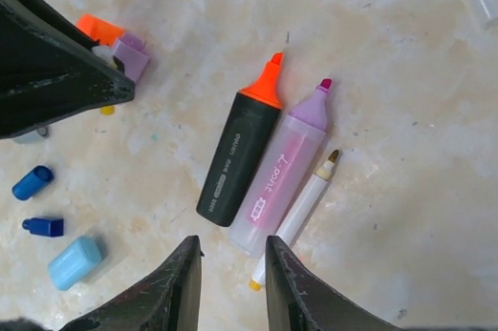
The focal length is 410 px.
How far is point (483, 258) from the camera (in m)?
0.19
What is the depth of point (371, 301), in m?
0.21
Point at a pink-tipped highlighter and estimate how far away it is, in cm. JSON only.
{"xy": [296, 141], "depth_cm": 21.2}
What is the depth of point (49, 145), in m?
0.32
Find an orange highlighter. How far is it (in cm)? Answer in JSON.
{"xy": [257, 106], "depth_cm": 22.0}
